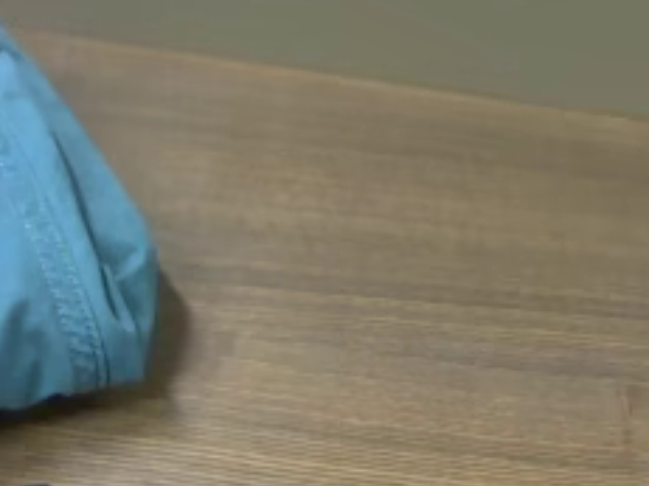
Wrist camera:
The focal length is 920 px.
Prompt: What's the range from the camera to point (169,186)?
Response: Looks like 48.1 cm.

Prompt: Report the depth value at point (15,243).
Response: Roughly 33.1 cm from the viewpoint.

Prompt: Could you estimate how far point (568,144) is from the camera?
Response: The camera is 55.1 cm from point (568,144).

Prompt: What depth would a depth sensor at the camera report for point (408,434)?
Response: That's 34.2 cm.

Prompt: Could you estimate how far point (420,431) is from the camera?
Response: Approximately 34.4 cm.

